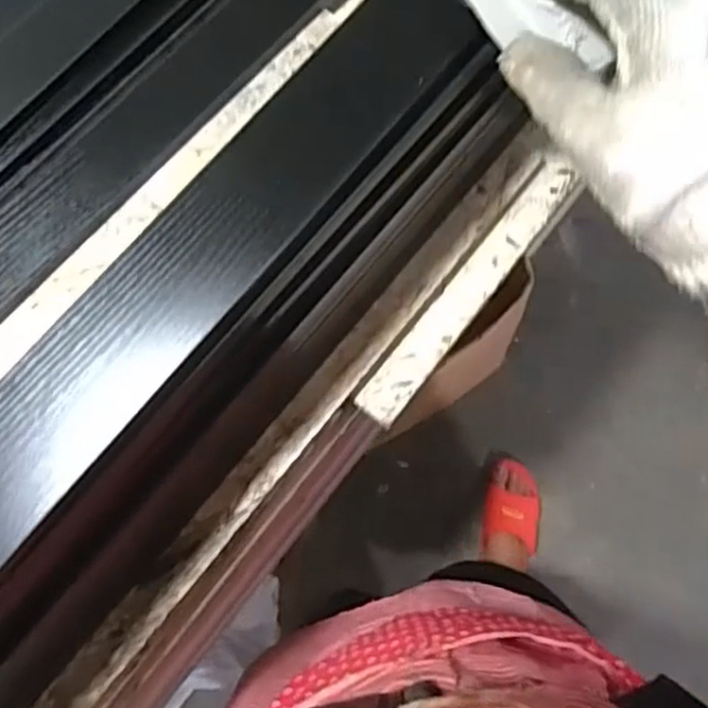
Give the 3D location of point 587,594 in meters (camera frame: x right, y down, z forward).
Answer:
(0.423, 0.421, 1.360)

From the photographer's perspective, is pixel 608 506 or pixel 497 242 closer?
pixel 497 242

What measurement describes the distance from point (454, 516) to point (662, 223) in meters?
1.134

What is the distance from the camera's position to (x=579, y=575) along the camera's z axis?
136.5 centimetres

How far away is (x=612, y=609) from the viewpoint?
135.9cm

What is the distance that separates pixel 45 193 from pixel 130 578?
255 mm

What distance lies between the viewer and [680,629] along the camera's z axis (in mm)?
1332

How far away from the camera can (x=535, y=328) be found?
131.9cm

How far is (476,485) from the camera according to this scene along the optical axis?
4.397 feet

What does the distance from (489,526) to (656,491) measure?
33.6 cm

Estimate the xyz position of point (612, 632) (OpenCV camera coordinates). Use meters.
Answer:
(0.465, 0.487, 1.361)

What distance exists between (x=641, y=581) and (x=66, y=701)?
115.8cm

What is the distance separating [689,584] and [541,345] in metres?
0.490

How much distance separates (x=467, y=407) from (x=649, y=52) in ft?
3.668

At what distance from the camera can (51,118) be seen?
1.599 feet

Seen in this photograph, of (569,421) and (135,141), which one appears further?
(569,421)

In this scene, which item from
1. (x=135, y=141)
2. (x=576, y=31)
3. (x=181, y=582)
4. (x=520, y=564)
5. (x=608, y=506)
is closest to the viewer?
(x=576, y=31)

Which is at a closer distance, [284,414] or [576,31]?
[576,31]

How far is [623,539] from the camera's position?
1355 millimetres

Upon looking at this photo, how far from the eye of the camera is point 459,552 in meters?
1.336

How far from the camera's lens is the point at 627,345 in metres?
1.317

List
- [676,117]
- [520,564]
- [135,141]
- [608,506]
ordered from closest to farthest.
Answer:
1. [676,117]
2. [135,141]
3. [520,564]
4. [608,506]

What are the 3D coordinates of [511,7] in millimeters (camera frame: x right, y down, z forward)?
(68, -150, 289)
